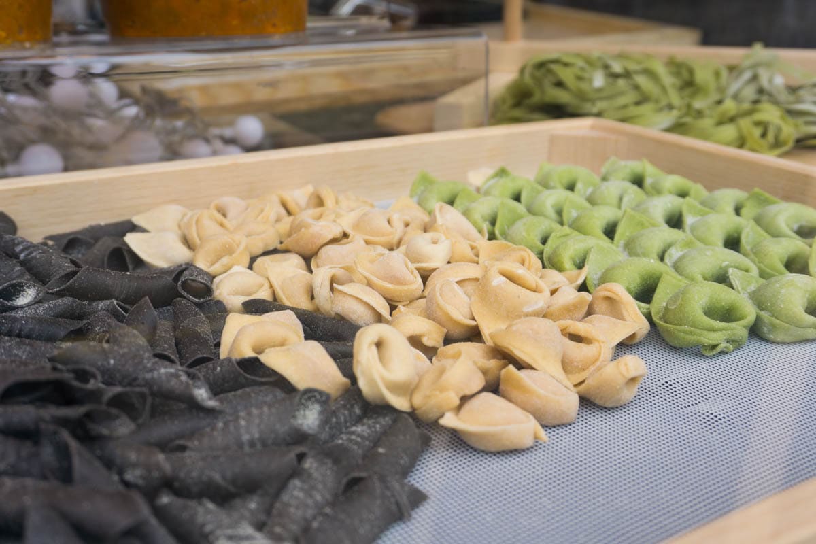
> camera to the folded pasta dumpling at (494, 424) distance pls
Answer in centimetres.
~43.9 cm
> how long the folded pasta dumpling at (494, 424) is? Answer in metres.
~0.042 m
